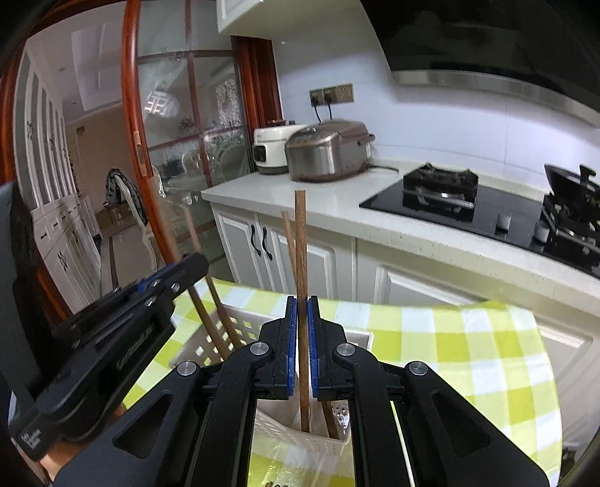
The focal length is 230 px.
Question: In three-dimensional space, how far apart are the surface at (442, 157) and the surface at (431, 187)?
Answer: 36.5 cm

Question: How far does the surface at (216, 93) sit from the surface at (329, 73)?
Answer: 62.6 cm

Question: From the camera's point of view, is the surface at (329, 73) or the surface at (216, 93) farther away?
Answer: The surface at (216, 93)

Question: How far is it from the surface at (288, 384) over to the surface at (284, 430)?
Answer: 12.4 cm

